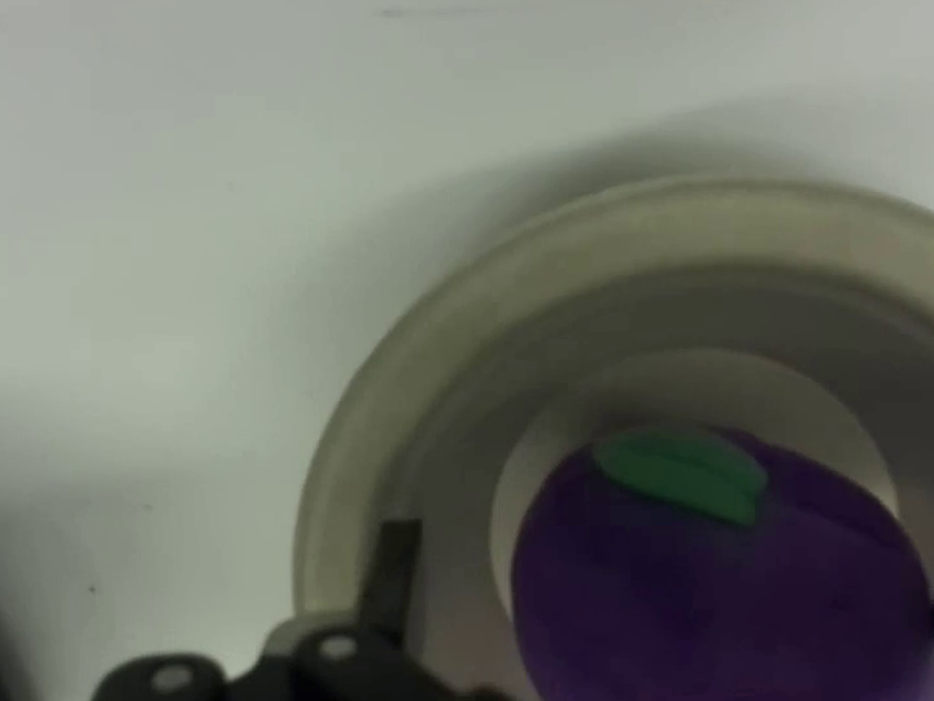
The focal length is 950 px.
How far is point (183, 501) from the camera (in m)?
0.21
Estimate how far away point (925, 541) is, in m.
0.20
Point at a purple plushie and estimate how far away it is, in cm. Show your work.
Position in the image: (729, 638)
Opposite edges: (514, 603), (929, 597)
Span in pixels = sqrt((929 - 514)**2 + (603 - 597)**2) = 415 px
Real span ~ 6.8 cm
Distance from the camera = focal length * real span / span in pixels = 950 * 6.8 / 415 = 15.6 cm
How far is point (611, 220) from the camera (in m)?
0.16
